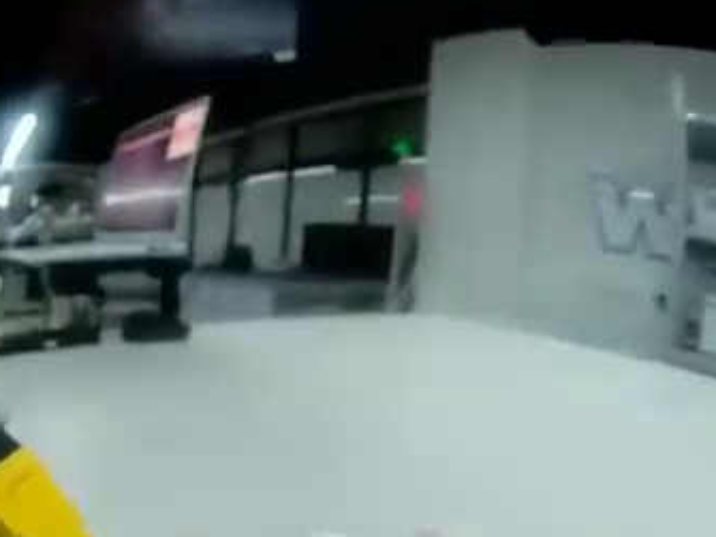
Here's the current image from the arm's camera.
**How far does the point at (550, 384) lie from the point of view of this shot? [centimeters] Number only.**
56.4

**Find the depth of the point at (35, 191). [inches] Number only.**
142.9

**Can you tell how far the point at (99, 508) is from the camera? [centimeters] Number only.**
17.6

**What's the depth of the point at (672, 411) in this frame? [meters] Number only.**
0.488

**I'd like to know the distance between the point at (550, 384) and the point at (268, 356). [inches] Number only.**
14.9

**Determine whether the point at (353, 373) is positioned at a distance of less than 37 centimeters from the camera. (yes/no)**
No.

